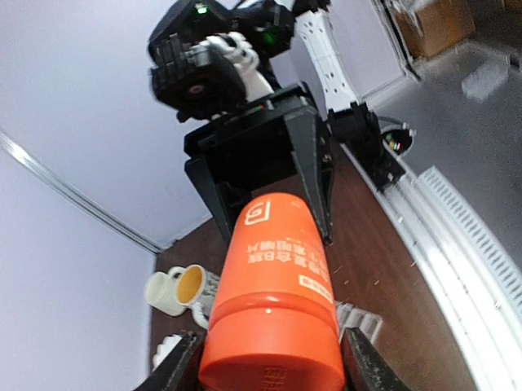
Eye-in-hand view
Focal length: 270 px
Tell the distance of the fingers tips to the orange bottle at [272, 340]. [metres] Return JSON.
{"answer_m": 0.026}

